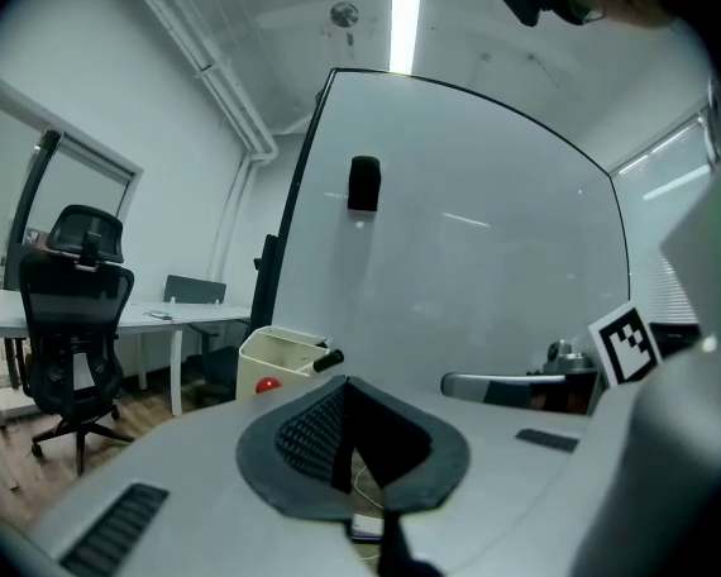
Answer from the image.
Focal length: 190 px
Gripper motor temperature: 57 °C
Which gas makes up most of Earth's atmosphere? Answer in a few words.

Nitrogen gas

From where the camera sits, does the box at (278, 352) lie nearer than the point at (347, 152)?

Yes.

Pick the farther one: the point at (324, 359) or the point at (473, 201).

The point at (473, 201) is the more distant one.

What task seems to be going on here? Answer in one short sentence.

The gripper seems to be working at a whiteboard, perhaps to use the black eraser-like block on it.

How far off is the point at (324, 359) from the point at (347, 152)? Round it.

Straight line: 40 centimetres.

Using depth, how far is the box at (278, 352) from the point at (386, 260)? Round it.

About 24 centimetres apart.

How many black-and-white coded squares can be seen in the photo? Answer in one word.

One

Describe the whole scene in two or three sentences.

An office-like room is seen through a wide-angle camera, with a dark gripper in the foreground facing a large whiteboard that has a black block on it. A cream container with a red round object stands near the board, and a black office chair and a white desk are on the left. A black-and-white coded square and window blinds are on the right.

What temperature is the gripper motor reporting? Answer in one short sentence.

The gripper motor is at 57 °C.

